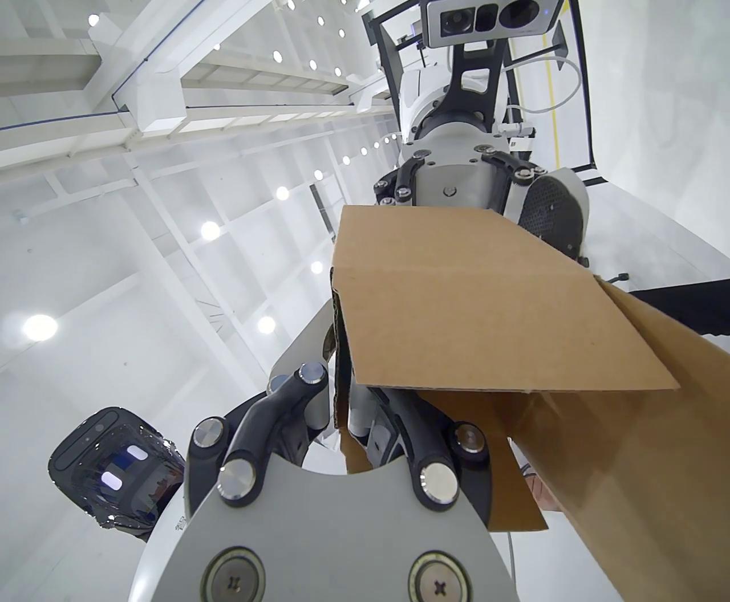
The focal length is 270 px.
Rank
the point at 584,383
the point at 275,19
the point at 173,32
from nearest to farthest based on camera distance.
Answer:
1. the point at 584,383
2. the point at 173,32
3. the point at 275,19

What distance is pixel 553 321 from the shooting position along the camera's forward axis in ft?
0.265

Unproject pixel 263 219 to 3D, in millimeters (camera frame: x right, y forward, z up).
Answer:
(-1404, 4374, 1170)

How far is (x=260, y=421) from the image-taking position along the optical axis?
7.2cm

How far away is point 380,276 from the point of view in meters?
0.092

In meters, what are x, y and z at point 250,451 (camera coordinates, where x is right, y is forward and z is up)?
(-0.023, 0.064, -0.037)

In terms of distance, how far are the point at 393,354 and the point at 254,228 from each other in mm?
4553

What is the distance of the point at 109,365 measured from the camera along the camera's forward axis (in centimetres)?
292.2

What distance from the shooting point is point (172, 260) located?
10.922 feet

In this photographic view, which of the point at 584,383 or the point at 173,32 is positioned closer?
the point at 584,383

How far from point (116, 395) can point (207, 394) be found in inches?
37.21

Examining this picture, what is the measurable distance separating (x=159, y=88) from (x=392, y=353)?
413.8cm

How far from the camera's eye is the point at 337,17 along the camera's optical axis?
469.1 cm

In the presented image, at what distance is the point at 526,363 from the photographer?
0.072 metres

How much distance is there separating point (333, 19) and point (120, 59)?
3.914 metres

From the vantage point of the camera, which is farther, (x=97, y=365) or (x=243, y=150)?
(x=243, y=150)

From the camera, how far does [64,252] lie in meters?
2.685
